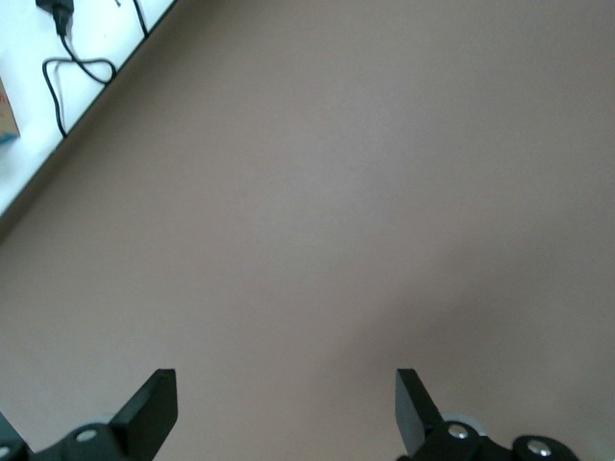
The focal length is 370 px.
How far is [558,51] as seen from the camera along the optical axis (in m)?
0.470

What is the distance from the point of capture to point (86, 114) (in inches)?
23.54

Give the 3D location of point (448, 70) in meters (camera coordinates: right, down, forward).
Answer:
(0.185, -0.220, 0.496)

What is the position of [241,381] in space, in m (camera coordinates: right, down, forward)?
(-0.108, 0.230, 0.580)

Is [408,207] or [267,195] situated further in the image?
[267,195]

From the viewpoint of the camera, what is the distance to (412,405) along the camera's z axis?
0.398ft

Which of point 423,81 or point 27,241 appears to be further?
point 27,241

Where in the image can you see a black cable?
(69, 60)

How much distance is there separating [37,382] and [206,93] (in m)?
0.585

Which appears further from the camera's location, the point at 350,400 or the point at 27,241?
the point at 27,241

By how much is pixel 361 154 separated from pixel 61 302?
561 millimetres

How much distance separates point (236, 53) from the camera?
0.548m

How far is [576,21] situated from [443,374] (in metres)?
0.490

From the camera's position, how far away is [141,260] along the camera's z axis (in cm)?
60.0

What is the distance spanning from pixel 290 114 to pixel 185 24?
21.6 centimetres

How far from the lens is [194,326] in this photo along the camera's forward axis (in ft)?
1.935

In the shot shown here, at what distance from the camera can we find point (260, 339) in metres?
0.570

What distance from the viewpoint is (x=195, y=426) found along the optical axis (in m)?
0.600
